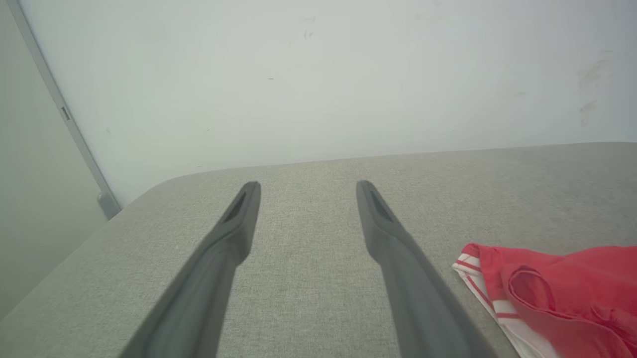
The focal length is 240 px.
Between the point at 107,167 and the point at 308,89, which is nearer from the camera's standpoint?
the point at 308,89

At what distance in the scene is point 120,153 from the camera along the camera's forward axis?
758mm

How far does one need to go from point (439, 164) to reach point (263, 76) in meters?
0.477

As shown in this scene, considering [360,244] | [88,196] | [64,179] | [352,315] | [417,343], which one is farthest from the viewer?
[88,196]

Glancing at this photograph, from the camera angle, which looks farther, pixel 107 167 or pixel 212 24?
pixel 107 167

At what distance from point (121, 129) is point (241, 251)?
2.837 feet

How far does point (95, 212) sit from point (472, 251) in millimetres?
1022

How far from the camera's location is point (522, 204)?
314 millimetres

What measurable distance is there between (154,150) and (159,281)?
0.609m

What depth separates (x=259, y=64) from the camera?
2.062ft

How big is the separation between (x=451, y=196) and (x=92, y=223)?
100.7 cm

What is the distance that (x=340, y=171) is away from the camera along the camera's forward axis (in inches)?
18.23

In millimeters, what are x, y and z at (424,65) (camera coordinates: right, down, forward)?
(273, -269, 617)

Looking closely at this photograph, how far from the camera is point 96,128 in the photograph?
2.363ft

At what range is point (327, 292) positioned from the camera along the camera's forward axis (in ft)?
0.786

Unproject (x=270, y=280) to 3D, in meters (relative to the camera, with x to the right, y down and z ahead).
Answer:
(-0.049, 0.116, 0.257)

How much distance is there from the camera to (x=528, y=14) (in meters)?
0.557

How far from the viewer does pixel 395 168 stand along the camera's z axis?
17.66 inches

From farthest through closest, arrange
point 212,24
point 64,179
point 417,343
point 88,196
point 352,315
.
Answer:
point 88,196 > point 64,179 > point 212,24 > point 352,315 > point 417,343

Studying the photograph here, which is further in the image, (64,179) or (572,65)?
(64,179)

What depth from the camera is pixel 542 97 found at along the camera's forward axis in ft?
2.103

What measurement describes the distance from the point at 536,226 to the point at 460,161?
0.191m

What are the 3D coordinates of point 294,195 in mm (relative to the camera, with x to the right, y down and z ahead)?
(-37, 40, 398)
